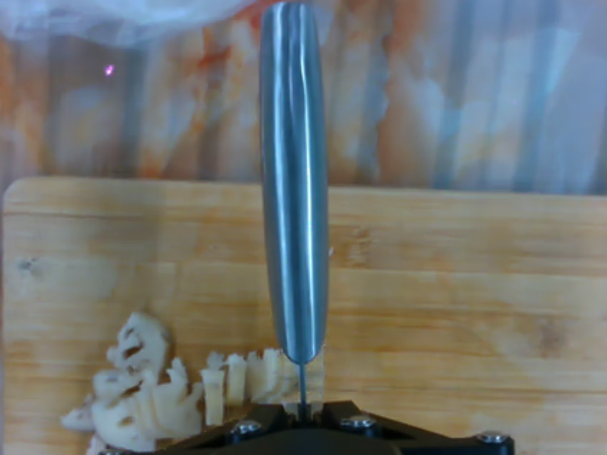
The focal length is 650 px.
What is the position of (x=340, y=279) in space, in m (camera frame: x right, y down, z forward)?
(0.018, 0.025, 0.314)

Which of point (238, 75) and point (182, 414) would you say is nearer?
point (182, 414)

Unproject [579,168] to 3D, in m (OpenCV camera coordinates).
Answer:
(0.139, -0.030, 0.327)

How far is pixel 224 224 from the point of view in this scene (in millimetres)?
315

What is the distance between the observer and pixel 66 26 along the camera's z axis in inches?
12.52

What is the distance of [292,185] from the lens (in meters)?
0.157

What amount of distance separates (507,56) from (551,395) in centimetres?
16.9

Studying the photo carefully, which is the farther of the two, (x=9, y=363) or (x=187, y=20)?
(x=9, y=363)

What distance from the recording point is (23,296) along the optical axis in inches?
12.51

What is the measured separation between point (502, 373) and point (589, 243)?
76 millimetres

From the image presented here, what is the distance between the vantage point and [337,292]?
0.315 m

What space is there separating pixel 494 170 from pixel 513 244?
41 mm

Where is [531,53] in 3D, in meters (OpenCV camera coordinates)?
(0.114, -0.086, 0.326)

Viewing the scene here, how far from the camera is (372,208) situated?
313mm

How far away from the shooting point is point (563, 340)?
0.314 meters

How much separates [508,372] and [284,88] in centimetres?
21.8

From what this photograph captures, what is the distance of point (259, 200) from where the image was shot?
0.314 m

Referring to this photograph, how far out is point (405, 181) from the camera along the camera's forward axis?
329mm

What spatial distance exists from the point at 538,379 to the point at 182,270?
0.182 metres

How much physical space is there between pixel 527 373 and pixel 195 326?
0.164 metres
